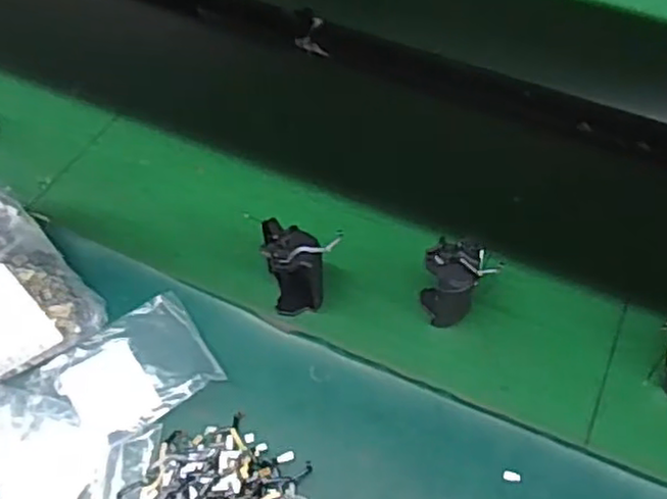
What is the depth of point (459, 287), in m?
0.50
